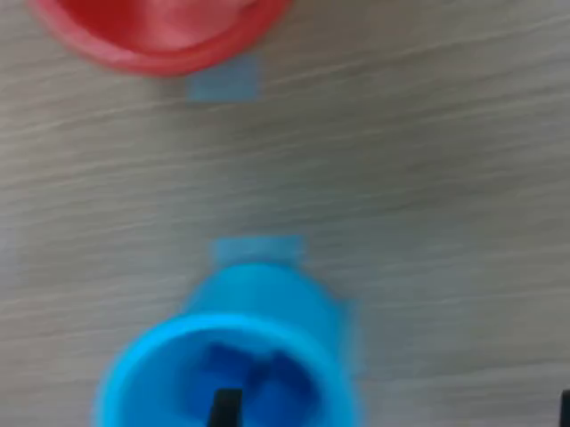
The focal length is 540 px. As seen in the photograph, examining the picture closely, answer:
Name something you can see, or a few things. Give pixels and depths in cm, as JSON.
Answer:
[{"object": "red bin", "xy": [160, 30], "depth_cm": 23.7}, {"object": "blue bin", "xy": [227, 379], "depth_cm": 26.5}]

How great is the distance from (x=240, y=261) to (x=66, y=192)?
0.299 feet

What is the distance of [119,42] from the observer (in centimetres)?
18.7

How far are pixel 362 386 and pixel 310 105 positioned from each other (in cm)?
14.5

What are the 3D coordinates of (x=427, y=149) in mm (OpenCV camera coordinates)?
(64, -29, 243)

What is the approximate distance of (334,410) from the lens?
0.663 ft

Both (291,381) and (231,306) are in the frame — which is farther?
(291,381)

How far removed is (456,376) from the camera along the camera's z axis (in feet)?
0.90

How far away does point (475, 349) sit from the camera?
0.27 meters

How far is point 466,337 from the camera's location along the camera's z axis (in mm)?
267

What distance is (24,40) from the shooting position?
0.25m

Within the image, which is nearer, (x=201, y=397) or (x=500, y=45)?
(x=500, y=45)

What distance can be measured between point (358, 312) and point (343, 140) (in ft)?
0.28

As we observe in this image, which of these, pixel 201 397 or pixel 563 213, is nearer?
pixel 563 213

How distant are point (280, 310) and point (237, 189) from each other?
0.07 metres

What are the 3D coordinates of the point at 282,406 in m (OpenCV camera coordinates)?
(-0.001, 0.090, 0.258)

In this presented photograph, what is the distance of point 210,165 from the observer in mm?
256

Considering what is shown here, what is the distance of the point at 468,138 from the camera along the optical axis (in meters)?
0.24
